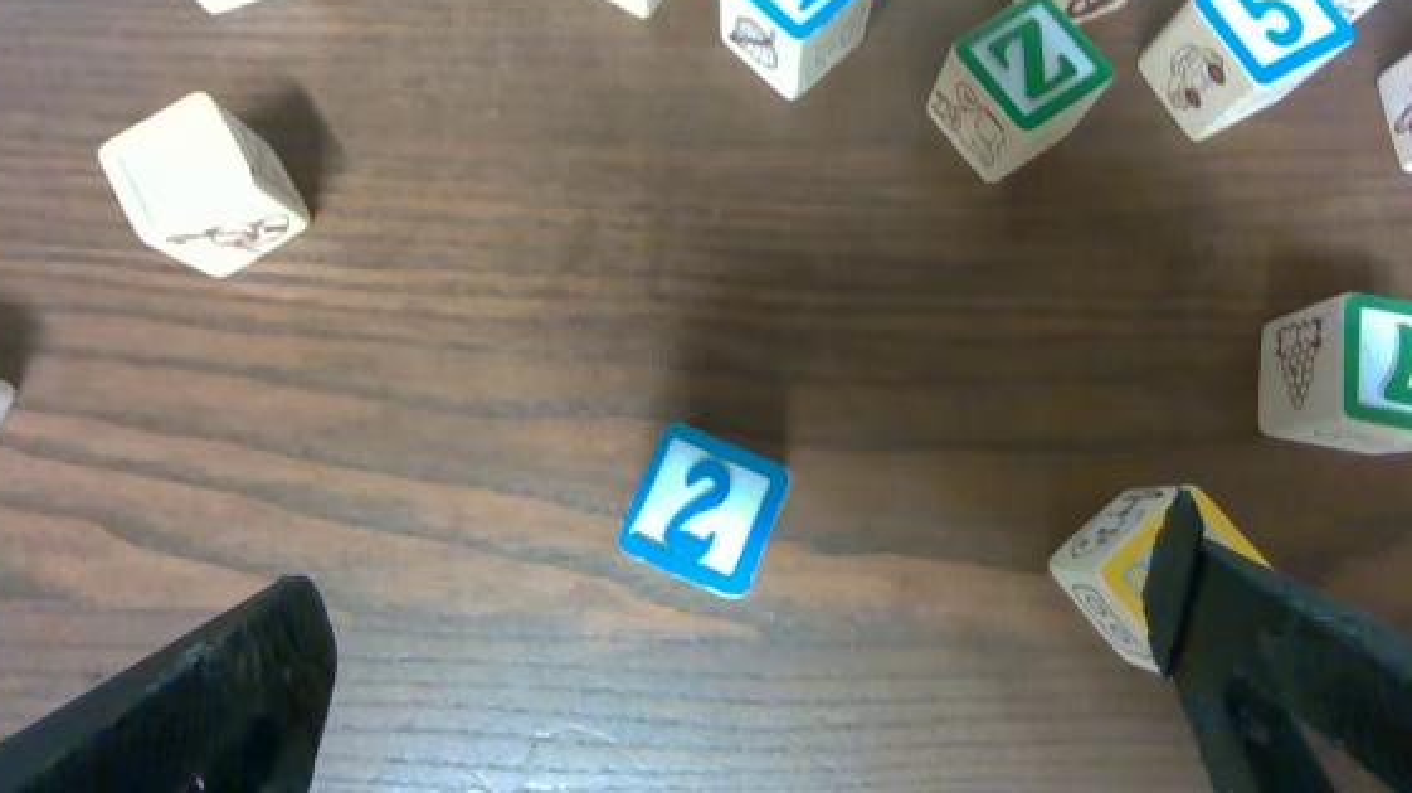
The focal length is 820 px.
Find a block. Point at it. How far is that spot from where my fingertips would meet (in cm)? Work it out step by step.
Where the fingertips would meet: at (720, 636), depth ≈ 9.5 cm
Block: at (195, 174), depth ≈ 19.5 cm
Forward = object depth − fingertip depth = 19.5 − 9.5 = 10.0 cm
Right of the fingertips ≈ -12.7 cm
Down from the fingertips ≈ -7.4 cm
Distance = √(forward² + right² + down²) = √(10.0² + (-12.7)² + (-7.4)²) = 17.8 cm
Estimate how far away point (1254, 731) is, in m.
0.082
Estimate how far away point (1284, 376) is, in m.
0.204
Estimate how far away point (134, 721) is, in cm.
6.4
